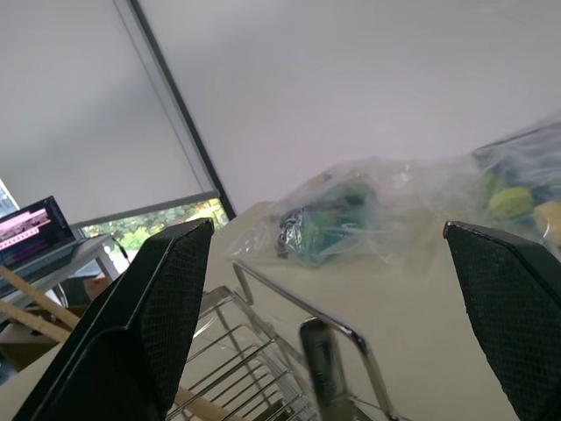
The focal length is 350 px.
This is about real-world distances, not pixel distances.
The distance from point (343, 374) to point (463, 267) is six centimetres.
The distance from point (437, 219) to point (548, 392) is forty-one centimetres.
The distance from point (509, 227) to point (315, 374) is twenty-nine centimetres.
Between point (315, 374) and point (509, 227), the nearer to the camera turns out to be point (315, 374).
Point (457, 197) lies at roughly forty-four centimetres from the camera.
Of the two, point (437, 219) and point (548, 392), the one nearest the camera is point (548, 392).
